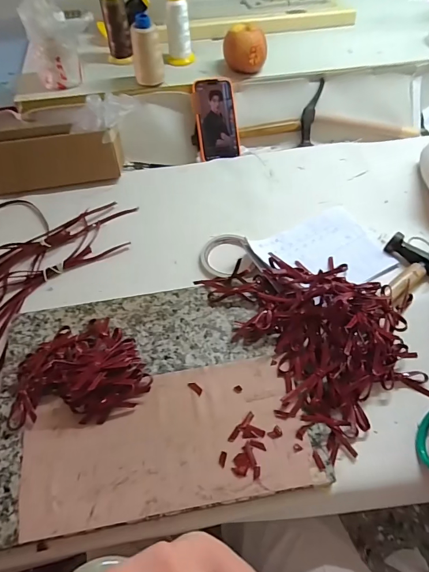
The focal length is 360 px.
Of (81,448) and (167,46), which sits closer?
(81,448)

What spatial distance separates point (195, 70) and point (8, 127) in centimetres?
41.6

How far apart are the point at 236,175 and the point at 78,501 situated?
1.872 feet

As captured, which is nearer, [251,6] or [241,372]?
[241,372]

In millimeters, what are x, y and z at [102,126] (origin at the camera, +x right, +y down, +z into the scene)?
(-203, -289, 658)

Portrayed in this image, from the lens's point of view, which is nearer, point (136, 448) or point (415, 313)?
point (136, 448)

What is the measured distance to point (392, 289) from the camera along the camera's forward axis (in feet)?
1.731

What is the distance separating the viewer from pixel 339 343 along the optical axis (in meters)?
0.452

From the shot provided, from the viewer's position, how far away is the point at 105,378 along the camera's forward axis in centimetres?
42.4

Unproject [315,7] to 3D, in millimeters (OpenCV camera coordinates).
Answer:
(248, -684, 893)

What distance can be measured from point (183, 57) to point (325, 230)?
0.510 metres

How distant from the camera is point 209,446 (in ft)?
1.361

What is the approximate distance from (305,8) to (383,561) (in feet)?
4.657

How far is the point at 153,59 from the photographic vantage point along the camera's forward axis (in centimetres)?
70.5

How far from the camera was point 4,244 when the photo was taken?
60.7 cm

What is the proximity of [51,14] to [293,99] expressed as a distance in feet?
1.606

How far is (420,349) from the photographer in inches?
19.83

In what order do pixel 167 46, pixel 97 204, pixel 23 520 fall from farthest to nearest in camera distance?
pixel 167 46 > pixel 97 204 > pixel 23 520

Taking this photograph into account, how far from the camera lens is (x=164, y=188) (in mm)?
679

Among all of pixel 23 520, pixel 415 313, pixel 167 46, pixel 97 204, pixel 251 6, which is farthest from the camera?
pixel 251 6

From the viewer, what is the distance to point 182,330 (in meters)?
0.499

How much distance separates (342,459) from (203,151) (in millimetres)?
602

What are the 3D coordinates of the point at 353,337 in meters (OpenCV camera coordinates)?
(0.176, 0.065, 0.459)
